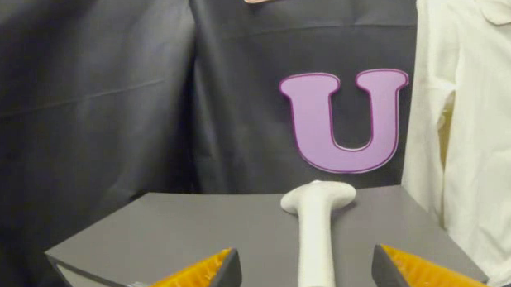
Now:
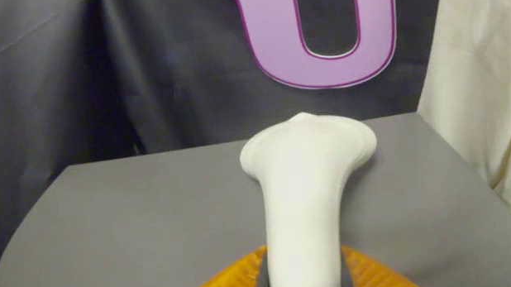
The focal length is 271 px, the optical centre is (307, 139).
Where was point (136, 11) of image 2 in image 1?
[215, 94]
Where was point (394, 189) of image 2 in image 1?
[373, 219]
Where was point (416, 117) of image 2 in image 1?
[400, 187]
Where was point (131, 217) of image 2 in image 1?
[211, 223]
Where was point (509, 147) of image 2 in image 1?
[441, 196]
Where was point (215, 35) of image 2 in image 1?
[270, 124]
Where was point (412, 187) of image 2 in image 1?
[384, 219]
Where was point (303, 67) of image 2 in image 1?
[330, 155]
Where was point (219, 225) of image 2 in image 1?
[272, 228]
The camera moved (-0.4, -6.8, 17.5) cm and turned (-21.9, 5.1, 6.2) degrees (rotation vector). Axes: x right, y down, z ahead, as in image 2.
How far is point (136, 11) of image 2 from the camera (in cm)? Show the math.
In image 1: (215, 94)
Lens distortion: too large to triangulate
Depth by eye ≈ 35.7 cm
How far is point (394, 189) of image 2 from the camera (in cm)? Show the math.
In image 1: (373, 219)
Lens distortion: too large to triangulate
Depth by eye ≈ 19.8 cm
